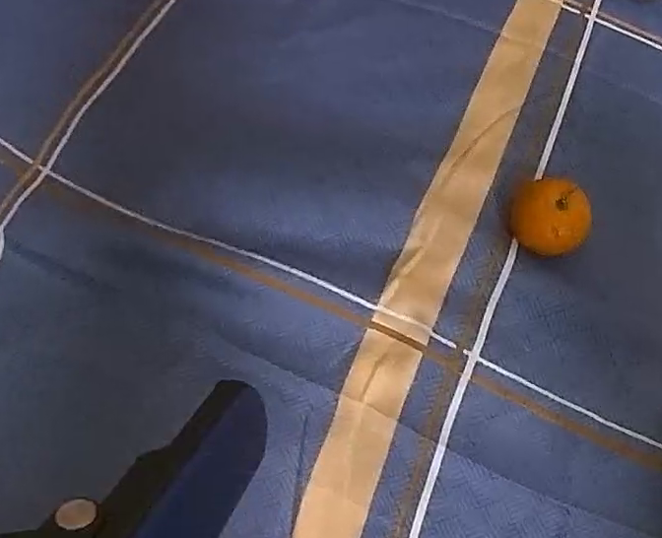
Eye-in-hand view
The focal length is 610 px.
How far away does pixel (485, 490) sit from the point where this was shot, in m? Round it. 0.22
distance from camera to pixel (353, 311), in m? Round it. 0.25
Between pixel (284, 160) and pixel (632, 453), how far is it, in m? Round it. 0.20
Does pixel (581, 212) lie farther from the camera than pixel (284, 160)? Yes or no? No.
